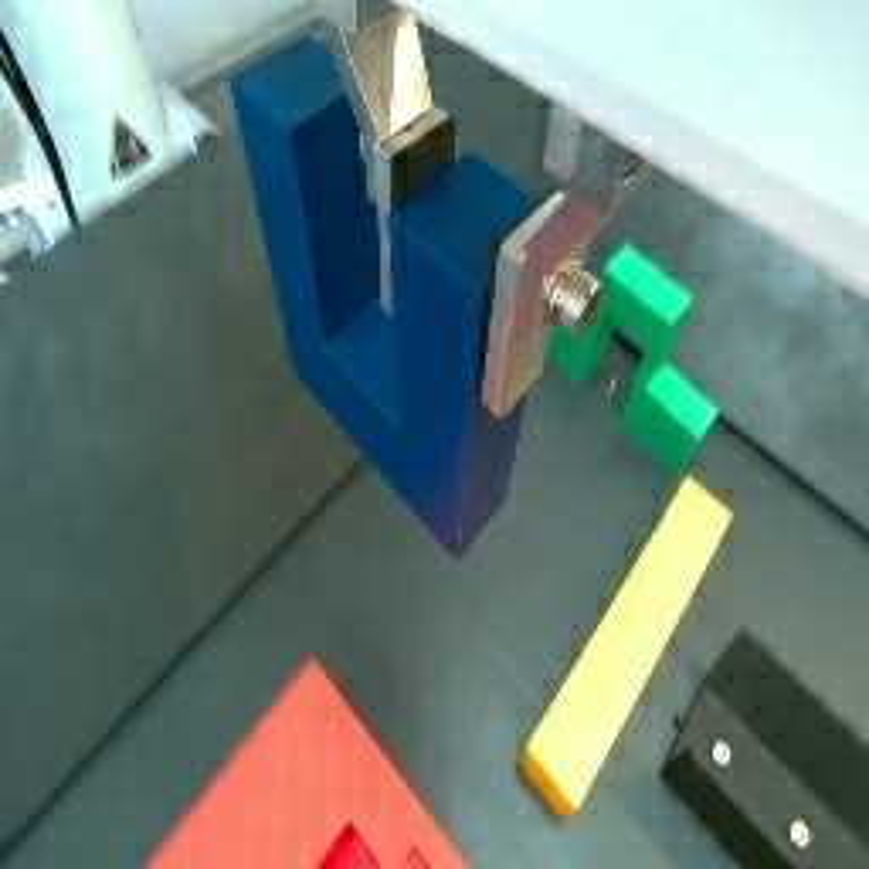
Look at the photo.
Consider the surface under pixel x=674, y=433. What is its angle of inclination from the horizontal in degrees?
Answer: roughly 89°
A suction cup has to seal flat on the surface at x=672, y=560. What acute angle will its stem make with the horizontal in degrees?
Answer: roughly 89°
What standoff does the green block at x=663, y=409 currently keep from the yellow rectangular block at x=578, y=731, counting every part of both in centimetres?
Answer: roughly 2.7 centimetres
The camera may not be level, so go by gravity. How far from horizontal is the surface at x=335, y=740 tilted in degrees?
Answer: roughly 1°
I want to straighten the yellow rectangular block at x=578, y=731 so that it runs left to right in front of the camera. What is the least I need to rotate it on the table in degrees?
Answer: roughly 47°
